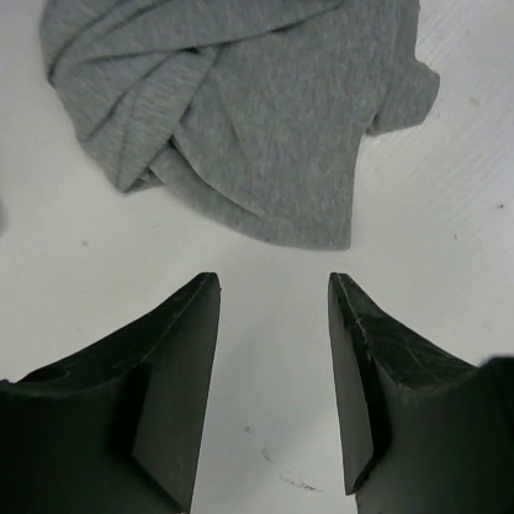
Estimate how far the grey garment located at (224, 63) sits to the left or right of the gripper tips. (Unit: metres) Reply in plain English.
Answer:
The TCP must translate sideways to align with the grey garment located at (224, 63), by 0.027 metres left.
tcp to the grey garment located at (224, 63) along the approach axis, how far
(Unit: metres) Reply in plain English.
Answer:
In the gripper's forward direction, the gap from the tips to the grey garment located at (224, 63) measures 0.138 metres.
